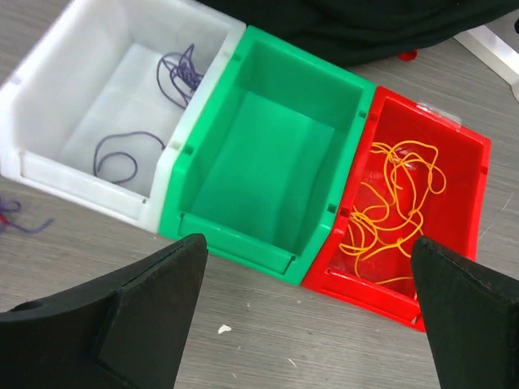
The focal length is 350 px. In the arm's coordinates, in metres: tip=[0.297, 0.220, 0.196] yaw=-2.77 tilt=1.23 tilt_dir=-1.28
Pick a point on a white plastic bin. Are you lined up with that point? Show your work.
White plastic bin: pixel (79, 94)
Where the gripper would land if lowered vertically: (265, 287)
Offset right in the picture ≈ -0.166 m
Offset up in the picture ≈ 0.152 m
Picture right, in the arm's axes = (cos(yaw), sin(yaw)) = (cos(-2.77), sin(-2.77)) = (-0.932, -0.363)
Picture up, in the arm's axes = (-sin(yaw), cos(yaw)) = (0.363, -0.932)
Move = offset right × picture right + offset up × picture up = -0.166 × (-0.932, -0.363) + 0.152 × (0.363, -0.932) = (0.210, -0.081) m
Target = tip + move = (0.297, 0.220) + (0.210, -0.081) = (0.507, 0.139) m
Length of the move = √(0.210² + (-0.081)²) = 0.225 m
Lined up (within 0.02 m)? 0.225 ≥ 0.02, so no
